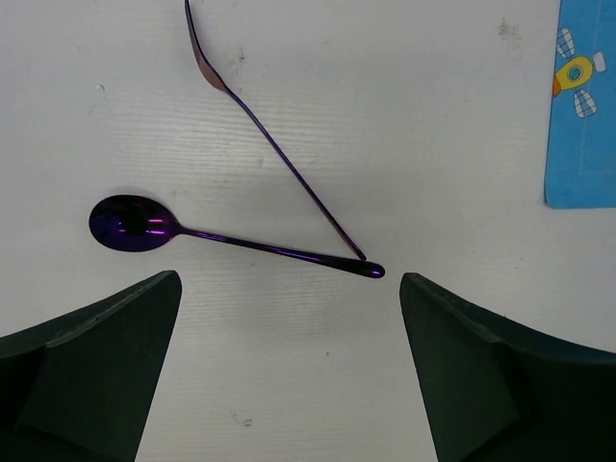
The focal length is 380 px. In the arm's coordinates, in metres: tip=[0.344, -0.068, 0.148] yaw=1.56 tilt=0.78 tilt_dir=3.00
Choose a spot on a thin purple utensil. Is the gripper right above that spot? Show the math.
Thin purple utensil: at (206, 67)
Where the gripper would land: (274, 241)
Error right in the image ≈ -0.046 m
Error up in the image ≈ 0.119 m
Image right, in the arm's axes = (cos(yaw), sin(yaw)) = (cos(1.56), sin(1.56)) = (0.011, 1.000)
Image up, in the arm's axes = (-sin(yaw), cos(yaw)) = (-1.000, 0.011)
Move = error right × image right + error up × image up = -0.046 × (0.011, 1.000) + 0.119 × (-1.000, 0.011) = (-0.120, -0.045) m
New position = tip + move = (0.344, -0.068) + (-0.120, -0.045) = (0.224, -0.113) m
Length of the move = √((-0.120)² + (-0.045)²) = 0.128 m
Lined up (within 0.02 m)? 0.128 ≥ 0.02, so no
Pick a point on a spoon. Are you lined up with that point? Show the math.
Spoon: at (127, 223)
Where the gripper would land: (274, 241)
Error right in the image ≈ -0.096 m
Error up in the image ≈ 0.015 m
Image right, in the arm's axes = (cos(yaw), sin(yaw)) = (cos(1.56), sin(1.56)) = (0.011, 1.000)
Image up, in the arm's axes = (-sin(yaw), cos(yaw)) = (-1.000, 0.011)
Move = error right × image right + error up × image up = -0.096 × (0.011, 1.000) + 0.015 × (-1.000, 0.011) = (-0.016, -0.096) m
New position = tip + move = (0.344, -0.068) + (-0.016, -0.096) = (0.328, -0.164) m
Length of the move = √((-0.016)² + (-0.096)²) = 0.097 m
Lined up (within 0.02 m)? 0.097 ≥ 0.02, so no
